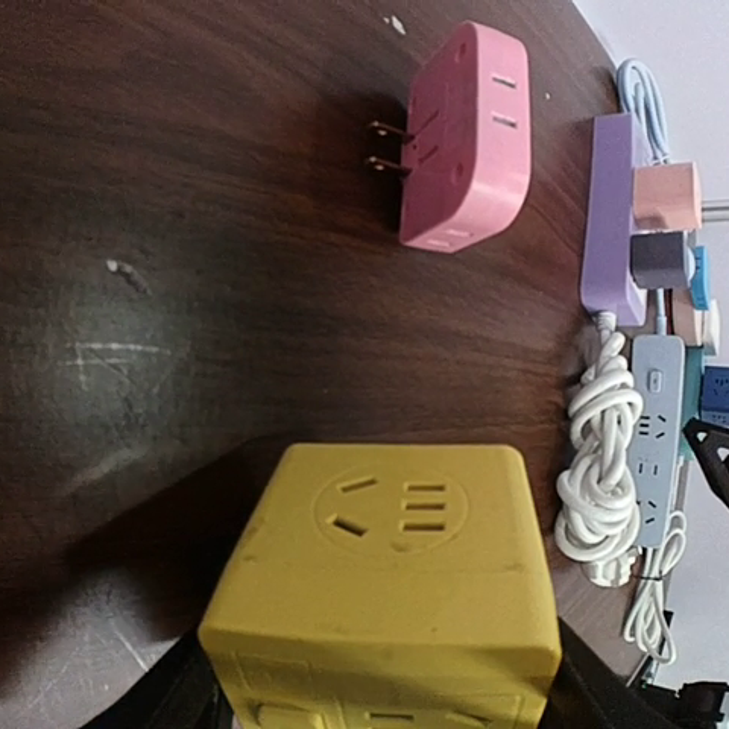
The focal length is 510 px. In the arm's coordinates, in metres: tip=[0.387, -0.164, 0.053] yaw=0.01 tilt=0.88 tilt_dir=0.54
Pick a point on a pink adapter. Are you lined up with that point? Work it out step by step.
Pink adapter: pixel (465, 137)
Going straight down, the gripper lands at: (380, 644)
Gap right in the image ≈ 0.038 m
Gap up in the image ≈ 0.116 m
Image right, in the arm's axes = (cos(yaw), sin(yaw)) = (cos(0.01), sin(0.01)) = (1.000, 0.010)
Image up, in the arm's axes = (-sin(yaw), cos(yaw)) = (-0.010, 1.000)
Move = gap right × image right + gap up × image up = 0.038 × (1.000, 0.010) + 0.116 × (-0.010, 1.000) = (0.037, 0.116) m
New position = tip + move = (0.387, -0.164) + (0.037, 0.116) = (0.424, -0.048) m
Length of the move = √(0.037² + 0.116²) = 0.122 m
Lined up (within 0.02 m)? 0.122 ≥ 0.02, so no
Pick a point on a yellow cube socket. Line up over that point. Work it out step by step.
Yellow cube socket: pixel (392, 562)
Going straight down, the gripper lands at: (380, 644)
Gap right in the image ≈ -0.007 m, ignoring height (the point only appears right of the landing spot because of the viewpoint)
Gap up in the image ≈ 0.023 m
Image right, in the arm's axes = (cos(yaw), sin(yaw)) = (cos(0.01), sin(0.01)) = (1.000, 0.010)
Image up, in the arm's axes = (-sin(yaw), cos(yaw)) = (-0.010, 1.000)
Move = gap right × image right + gap up × image up = -0.007 × (1.000, 0.010) + 0.023 × (-0.010, 1.000) = (-0.007, 0.023) m
New position = tip + move = (0.387, -0.164) + (-0.007, 0.023) = (0.380, -0.141) m
Length of the move = √((-0.007)² + 0.023²) = 0.024 m
Lined up before moving (within 0.02 m)? 0.024 ≥ 0.02, so no
